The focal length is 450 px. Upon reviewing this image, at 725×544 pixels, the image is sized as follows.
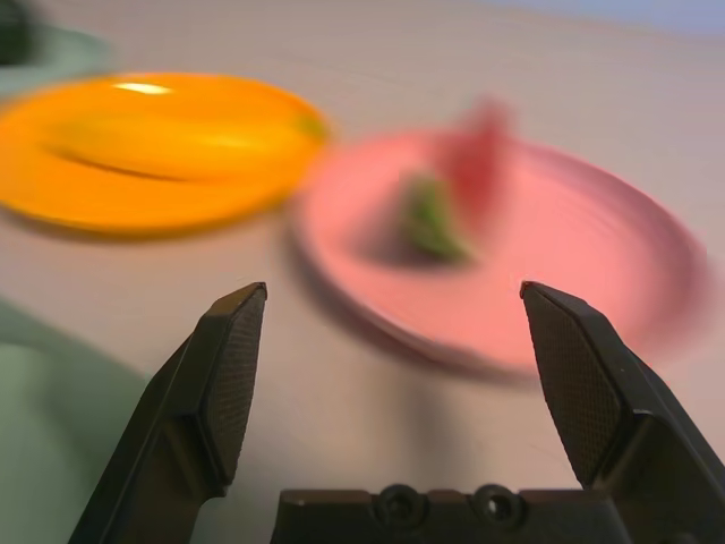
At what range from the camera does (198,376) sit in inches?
3.34

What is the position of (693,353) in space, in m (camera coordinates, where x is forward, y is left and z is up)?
(0.187, -0.143, -0.035)

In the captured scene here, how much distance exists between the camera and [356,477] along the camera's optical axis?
14.0 cm

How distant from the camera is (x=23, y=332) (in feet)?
0.550

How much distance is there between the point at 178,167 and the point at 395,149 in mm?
129

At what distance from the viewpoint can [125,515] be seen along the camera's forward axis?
62mm

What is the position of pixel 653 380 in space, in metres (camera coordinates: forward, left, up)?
(0.082, -0.055, -0.020)

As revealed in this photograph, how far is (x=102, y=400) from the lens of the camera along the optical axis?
5.88 inches

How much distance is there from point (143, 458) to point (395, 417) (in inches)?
4.03

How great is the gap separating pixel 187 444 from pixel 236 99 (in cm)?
29.0

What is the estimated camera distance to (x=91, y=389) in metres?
0.152

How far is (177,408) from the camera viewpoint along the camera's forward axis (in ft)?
0.256

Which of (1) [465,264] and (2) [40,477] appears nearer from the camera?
(2) [40,477]

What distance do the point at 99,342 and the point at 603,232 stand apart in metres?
0.244

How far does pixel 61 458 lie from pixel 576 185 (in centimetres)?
27.2

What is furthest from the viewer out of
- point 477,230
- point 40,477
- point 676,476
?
point 477,230

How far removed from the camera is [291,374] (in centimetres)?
16.7

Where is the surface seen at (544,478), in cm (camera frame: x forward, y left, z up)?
(14.5, -6.2, -6.8)

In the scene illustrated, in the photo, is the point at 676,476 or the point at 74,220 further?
the point at 74,220

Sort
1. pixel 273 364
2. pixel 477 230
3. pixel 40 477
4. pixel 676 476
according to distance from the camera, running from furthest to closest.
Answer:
pixel 477 230
pixel 273 364
pixel 40 477
pixel 676 476

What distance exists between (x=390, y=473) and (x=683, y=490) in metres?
0.088

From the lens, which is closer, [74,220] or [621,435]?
[621,435]

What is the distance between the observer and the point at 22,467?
5.11 inches
